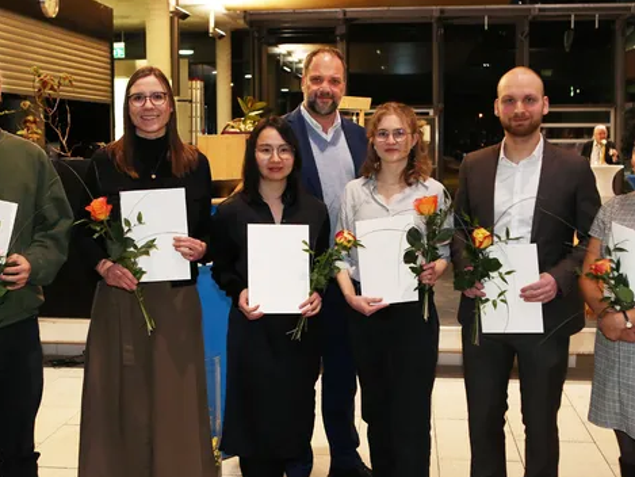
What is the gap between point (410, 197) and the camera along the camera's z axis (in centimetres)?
261

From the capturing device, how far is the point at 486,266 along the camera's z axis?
2402mm

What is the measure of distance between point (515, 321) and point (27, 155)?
1704 millimetres

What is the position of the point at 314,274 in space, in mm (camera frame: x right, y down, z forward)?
(-9, 118, 2518)

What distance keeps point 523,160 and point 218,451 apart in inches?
62.5

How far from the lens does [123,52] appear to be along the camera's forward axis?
1303 centimetres

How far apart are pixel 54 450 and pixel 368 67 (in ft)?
35.5

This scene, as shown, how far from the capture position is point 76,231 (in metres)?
2.63

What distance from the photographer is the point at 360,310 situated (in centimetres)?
254

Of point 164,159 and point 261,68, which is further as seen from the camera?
point 261,68

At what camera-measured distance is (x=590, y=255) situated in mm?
2523

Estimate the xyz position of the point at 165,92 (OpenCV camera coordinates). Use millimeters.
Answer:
(-508, -488, 2544)

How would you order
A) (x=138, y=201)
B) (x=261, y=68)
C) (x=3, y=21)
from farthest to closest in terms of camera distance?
(x=261, y=68), (x=3, y=21), (x=138, y=201)

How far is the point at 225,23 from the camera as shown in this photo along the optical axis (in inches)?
512

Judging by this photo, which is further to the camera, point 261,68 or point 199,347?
point 261,68

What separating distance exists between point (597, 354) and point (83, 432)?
71.0 inches

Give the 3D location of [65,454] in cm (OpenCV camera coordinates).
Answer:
(-123, 106, 370)

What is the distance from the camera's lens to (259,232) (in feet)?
8.31

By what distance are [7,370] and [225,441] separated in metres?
0.76

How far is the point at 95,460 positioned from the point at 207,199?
99cm

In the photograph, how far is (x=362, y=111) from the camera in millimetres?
7682

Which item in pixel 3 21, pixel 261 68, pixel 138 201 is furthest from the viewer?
pixel 261 68

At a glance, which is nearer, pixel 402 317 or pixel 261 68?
pixel 402 317
